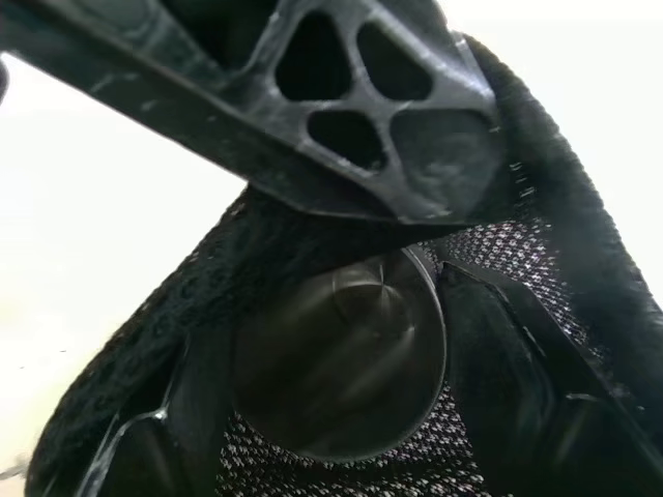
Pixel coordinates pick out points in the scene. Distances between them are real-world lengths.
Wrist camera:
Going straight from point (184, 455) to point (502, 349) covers 54 mm.
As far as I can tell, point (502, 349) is 67 mm from the camera.
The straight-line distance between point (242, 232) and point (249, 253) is 3 mm.
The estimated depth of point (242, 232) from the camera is 62 mm.
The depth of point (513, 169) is 64 mm.
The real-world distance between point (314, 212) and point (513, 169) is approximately 32 mm.
